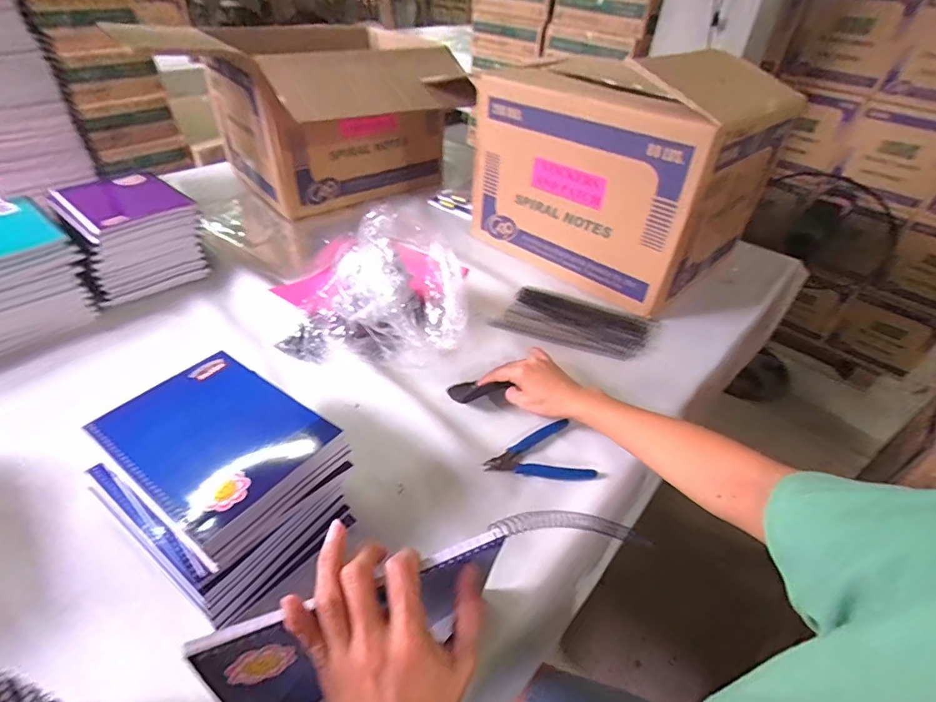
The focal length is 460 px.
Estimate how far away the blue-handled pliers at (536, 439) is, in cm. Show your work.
Opposite edges: (487, 470), (596, 471)
True span across the line of sight ≈ 12.6 cm
Span in the image = √((596 - 487)² + (471 - 470)²) = 109 px
Distance from the camera = focal length × true span / span in the image = 460 × 12.6 / 109 = 53.2 cm
